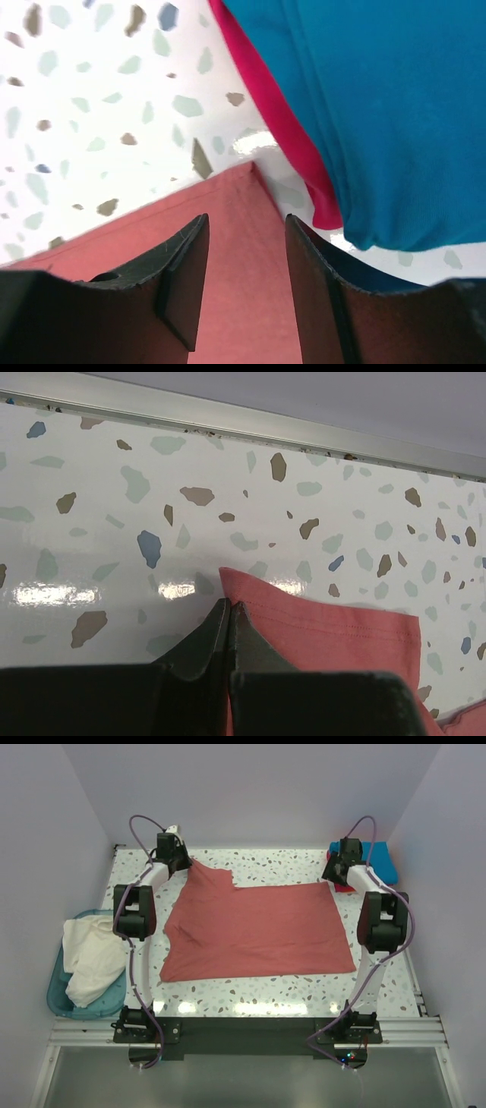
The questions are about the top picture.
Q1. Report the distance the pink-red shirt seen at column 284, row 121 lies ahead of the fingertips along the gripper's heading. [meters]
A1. 0.045 meters

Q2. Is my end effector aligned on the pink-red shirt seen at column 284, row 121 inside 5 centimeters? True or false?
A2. true

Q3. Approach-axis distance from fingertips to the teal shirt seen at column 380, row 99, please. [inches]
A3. 0.3 inches

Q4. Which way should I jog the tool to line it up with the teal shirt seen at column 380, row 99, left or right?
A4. right

